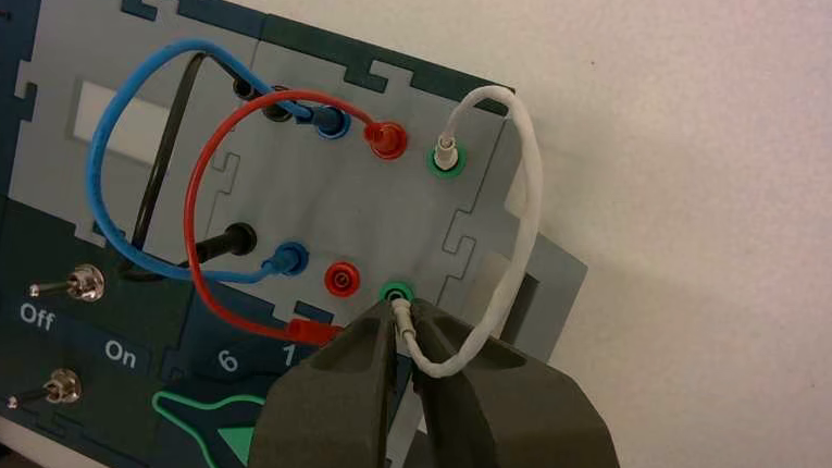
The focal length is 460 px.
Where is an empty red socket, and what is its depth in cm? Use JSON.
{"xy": [340, 279], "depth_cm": 18.3}
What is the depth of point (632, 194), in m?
0.24
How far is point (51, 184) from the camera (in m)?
0.20
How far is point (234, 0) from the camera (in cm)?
26.5
